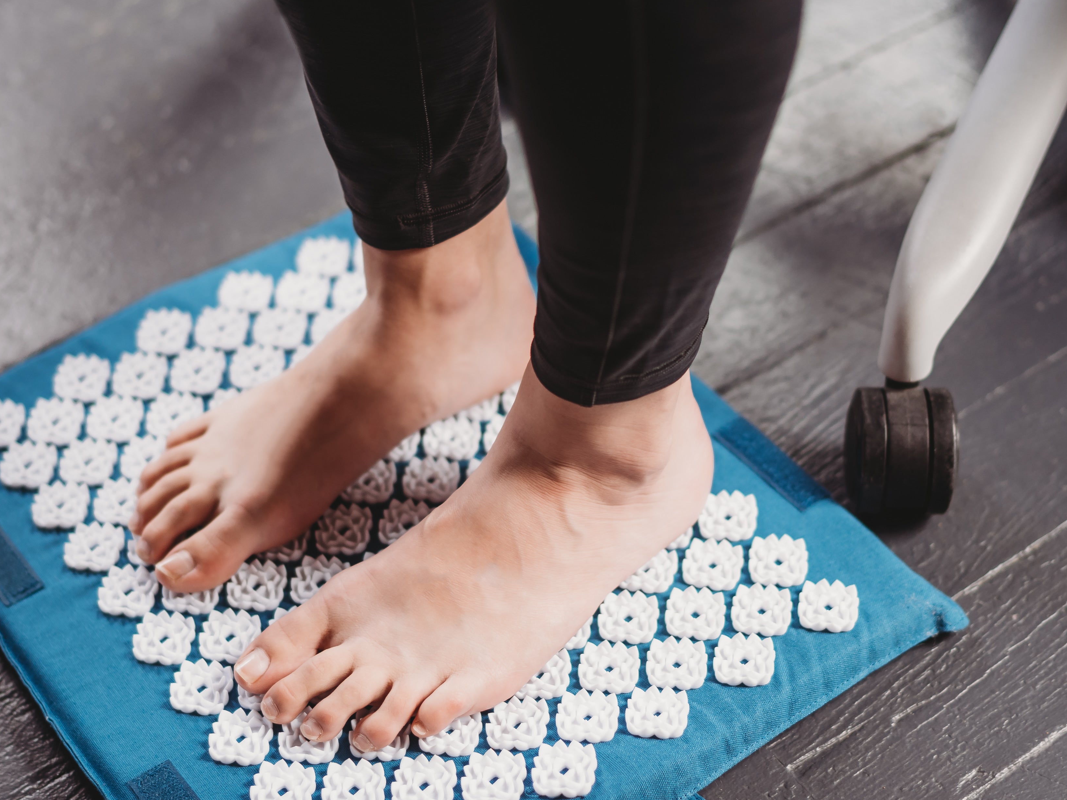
More than 21 mm wide: is that true of the office chair caster wheel seen at (x=900, y=449)? (Y/N)
=> Y
